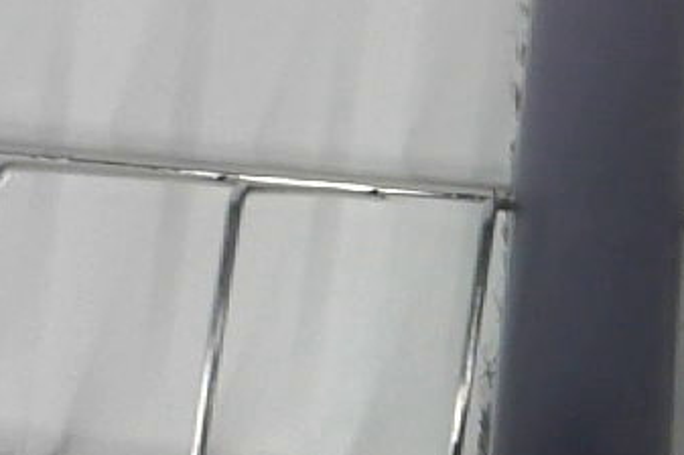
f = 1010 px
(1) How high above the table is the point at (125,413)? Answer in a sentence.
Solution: It's 0.0 centimetres up.
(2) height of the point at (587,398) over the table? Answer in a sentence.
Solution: Its height is 9.8 centimetres.
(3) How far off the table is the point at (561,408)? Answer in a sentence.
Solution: Its height is 9.8 centimetres.
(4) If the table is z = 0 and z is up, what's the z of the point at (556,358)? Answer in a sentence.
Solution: Its height is 9.6 centimetres.
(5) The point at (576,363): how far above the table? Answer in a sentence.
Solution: Its height is 9.7 centimetres.
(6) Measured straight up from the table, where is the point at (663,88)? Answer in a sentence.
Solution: Its height is 8.7 centimetres.
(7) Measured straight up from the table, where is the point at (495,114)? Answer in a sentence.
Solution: It's 0.0 centimetres up.
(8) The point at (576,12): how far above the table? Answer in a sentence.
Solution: Its height is 8.6 centimetres.
